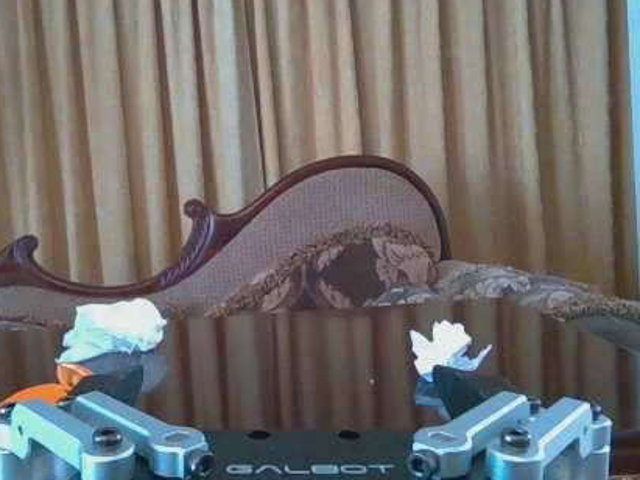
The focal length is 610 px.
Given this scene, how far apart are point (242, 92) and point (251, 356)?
1.969 metres

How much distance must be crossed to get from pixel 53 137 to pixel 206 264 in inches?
38.84

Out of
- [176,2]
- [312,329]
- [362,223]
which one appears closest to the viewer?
[312,329]

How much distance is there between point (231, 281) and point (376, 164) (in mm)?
597

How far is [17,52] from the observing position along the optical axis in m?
2.346

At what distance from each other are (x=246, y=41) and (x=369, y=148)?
2.172 feet

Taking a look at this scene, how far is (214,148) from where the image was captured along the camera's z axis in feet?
7.966

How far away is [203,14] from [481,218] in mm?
1407

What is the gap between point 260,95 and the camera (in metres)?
2.466

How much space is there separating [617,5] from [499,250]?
1.090 m

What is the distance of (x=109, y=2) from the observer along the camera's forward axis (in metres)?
2.367

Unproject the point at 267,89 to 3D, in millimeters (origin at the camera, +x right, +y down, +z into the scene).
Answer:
(-216, -610, 2467)

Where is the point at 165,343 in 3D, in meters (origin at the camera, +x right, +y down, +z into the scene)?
(-0.169, 0.114, 0.656)

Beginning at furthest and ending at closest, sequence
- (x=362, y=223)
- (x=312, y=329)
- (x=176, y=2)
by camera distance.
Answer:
(x=176, y=2) → (x=362, y=223) → (x=312, y=329)

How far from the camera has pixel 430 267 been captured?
1.745 metres

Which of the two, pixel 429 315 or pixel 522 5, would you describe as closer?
pixel 429 315

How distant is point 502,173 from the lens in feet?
8.566

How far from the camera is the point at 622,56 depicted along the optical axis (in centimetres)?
258.7

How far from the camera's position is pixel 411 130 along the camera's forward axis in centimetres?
257.2

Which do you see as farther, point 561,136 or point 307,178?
point 561,136

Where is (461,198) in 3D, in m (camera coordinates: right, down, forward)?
(0.580, -0.170, 2.590)

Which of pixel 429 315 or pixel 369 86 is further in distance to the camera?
pixel 369 86

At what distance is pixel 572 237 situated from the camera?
2676mm
